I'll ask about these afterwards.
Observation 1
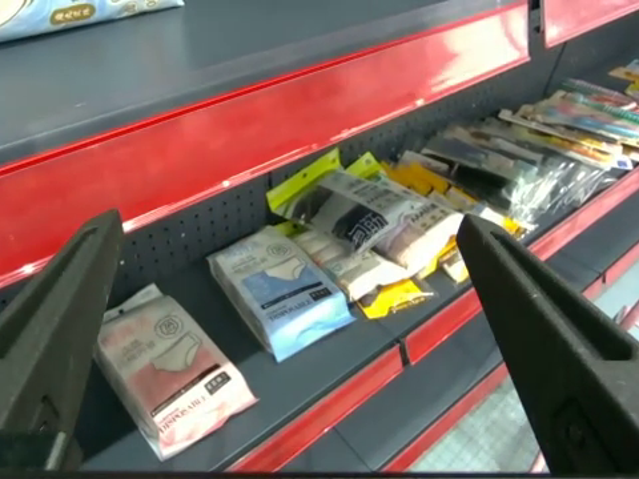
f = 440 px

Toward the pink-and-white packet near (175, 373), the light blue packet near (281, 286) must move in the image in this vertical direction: down.
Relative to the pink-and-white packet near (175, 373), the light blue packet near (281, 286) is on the right in the image.
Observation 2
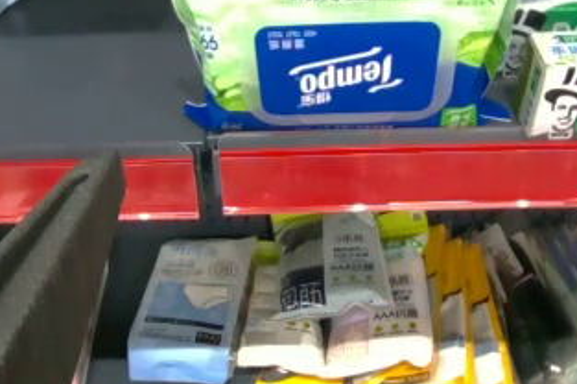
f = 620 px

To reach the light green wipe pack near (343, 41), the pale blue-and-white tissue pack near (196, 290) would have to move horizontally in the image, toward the right.
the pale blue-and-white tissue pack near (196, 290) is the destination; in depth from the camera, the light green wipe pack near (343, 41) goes farther
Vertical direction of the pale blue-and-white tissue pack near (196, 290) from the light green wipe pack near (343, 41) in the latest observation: down
